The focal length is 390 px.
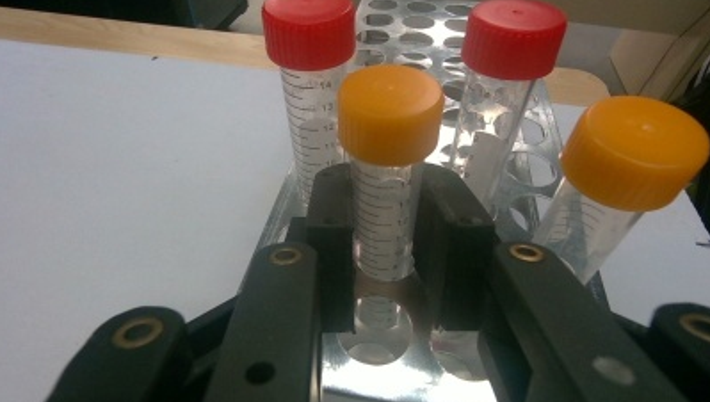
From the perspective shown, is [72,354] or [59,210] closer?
[72,354]

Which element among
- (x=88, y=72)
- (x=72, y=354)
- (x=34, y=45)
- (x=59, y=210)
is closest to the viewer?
(x=72, y=354)

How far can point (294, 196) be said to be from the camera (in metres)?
0.119

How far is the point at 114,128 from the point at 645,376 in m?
0.308

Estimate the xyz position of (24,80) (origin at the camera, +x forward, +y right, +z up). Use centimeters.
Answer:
(30.5, -26.2, 9.5)

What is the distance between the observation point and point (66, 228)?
20.9cm

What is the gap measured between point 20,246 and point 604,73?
2128 mm

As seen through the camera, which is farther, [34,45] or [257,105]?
[34,45]

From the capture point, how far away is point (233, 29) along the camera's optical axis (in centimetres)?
183.0

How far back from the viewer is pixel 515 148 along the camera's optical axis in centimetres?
15.0

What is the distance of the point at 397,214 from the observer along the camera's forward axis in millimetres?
81

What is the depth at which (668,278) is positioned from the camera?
0.199 m

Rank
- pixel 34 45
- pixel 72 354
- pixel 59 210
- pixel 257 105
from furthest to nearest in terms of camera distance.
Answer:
1. pixel 34 45
2. pixel 257 105
3. pixel 59 210
4. pixel 72 354

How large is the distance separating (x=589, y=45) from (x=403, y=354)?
2.351 m

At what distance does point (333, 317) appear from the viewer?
0.258 feet

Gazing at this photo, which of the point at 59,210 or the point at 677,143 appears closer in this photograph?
the point at 677,143

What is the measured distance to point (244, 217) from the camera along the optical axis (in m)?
0.217

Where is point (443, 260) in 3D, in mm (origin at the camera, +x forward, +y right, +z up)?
(77, 18, -12)

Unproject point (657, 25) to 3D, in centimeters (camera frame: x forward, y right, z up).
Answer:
(121.3, 95.9, 55.5)

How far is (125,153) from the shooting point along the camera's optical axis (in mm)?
250

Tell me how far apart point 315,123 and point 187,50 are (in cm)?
35.3

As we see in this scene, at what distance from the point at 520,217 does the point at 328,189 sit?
62 mm

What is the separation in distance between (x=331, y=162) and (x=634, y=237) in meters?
0.202
